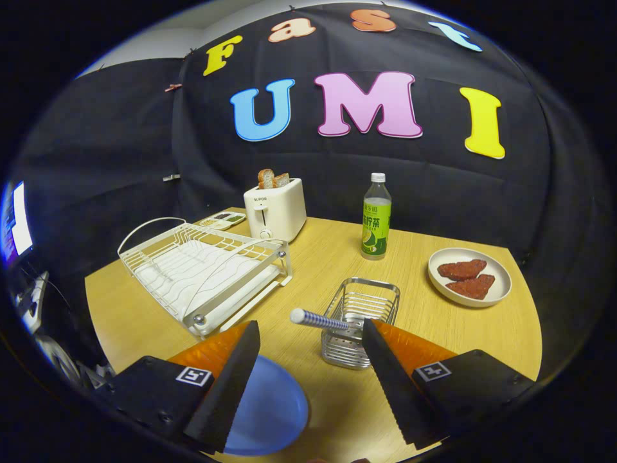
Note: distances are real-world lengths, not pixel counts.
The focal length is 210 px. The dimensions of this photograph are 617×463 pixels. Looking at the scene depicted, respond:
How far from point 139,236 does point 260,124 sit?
0.844 metres

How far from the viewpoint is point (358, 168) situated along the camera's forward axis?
2.098 feet

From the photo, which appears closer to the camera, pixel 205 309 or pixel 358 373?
pixel 358 373

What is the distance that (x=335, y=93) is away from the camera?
54.7 centimetres

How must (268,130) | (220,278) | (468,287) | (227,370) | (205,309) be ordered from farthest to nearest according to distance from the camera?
(268,130) → (220,278) → (468,287) → (205,309) → (227,370)

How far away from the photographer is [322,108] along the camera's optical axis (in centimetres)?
59.0

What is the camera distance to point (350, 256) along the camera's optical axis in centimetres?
47.3

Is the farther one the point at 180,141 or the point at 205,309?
the point at 180,141

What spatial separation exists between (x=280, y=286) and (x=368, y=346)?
294 millimetres

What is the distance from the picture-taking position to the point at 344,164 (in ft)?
2.142

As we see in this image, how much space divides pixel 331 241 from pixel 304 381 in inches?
15.94

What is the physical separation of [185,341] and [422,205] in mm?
731

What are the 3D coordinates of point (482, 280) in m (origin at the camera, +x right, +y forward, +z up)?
(0.340, 0.295, -0.106)

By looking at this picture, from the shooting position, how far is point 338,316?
0.258m

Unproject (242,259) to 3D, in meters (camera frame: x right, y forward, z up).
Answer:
(-0.152, 0.464, -0.073)

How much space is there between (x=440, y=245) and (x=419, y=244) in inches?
2.54

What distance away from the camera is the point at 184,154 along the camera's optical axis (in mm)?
902

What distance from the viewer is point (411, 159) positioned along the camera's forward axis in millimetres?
557

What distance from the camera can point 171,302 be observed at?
1.070ft

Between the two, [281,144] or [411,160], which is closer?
[411,160]

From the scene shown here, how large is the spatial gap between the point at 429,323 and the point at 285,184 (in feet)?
1.709

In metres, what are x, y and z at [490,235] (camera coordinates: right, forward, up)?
(0.632, 0.526, -0.007)

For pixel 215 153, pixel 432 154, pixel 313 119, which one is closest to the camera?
pixel 432 154
